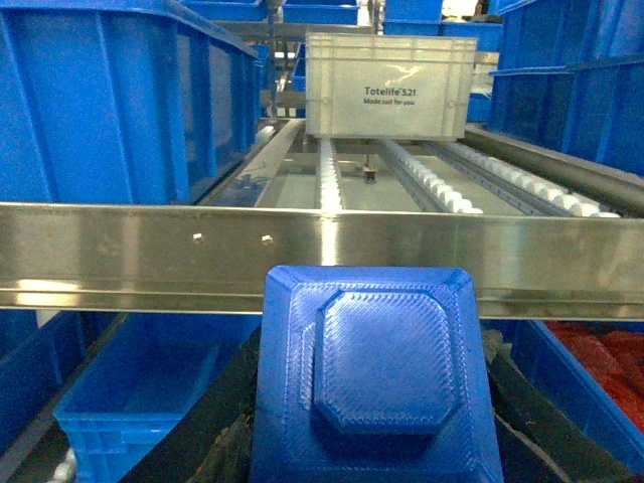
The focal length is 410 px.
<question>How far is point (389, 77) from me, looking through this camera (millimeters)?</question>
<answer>928 millimeters</answer>
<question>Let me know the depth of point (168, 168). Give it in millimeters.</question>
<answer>344 millimeters</answer>
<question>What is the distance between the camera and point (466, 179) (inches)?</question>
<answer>31.7 inches</answer>
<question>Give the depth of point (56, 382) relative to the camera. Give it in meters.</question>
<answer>0.880 meters</answer>
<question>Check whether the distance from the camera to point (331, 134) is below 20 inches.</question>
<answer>no</answer>
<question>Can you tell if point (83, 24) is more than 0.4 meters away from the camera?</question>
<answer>no</answer>
